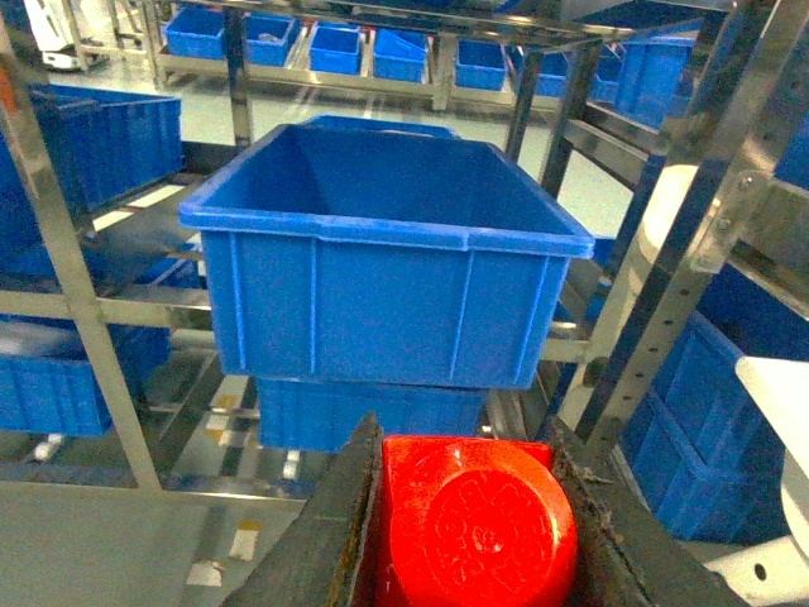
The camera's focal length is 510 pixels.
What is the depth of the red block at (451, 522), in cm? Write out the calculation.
Real size ≈ 2.8 cm
Edge pixels: (382, 521), (574, 526)
Size in pixels = √((574 − 382)² + (526 − 521)²) = 192 px
Distance from the camera = focal length × real size / size in pixels = 510 × 2.8 / 192 = 7.4 cm
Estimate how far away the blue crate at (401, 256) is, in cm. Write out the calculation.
Real size ≈ 31.6 cm
Edge pixels: (203, 248), (567, 264)
Size in pixels = √((567 − 203)² + (264 − 248)²) = 364 px
Distance from the camera = focal length × real size / size in pixels = 510 × 31.6 / 364 = 44.3 cm
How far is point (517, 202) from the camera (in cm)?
64.3
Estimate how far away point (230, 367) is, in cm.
48.9
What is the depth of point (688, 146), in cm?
51.7
